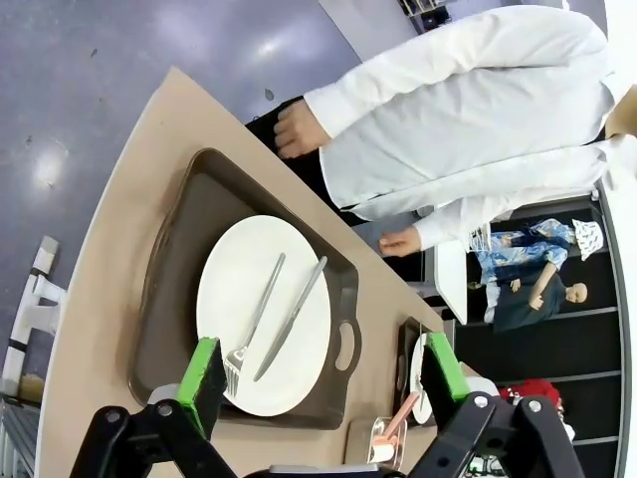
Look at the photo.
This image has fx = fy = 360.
Less than 0.6 metres between the lens and pixel x=72, y=170? Answer yes or no. Answer: no
How much further away from here is pixel x=625, y=189 than pixel x=318, y=75? Answer: 1.0 metres
distance camera pixel x=338, y=47 Answer: 2.6 metres
Which sits in front relative to the camera, pixel x=5, y=204 or pixel x=143, y=427? Answer: pixel x=143, y=427
the depth at pixel x=328, y=66? Answer: 2.4 metres
Can you measure pixel x=72, y=170 to pixel x=143, y=427? Answer: 1.1 metres
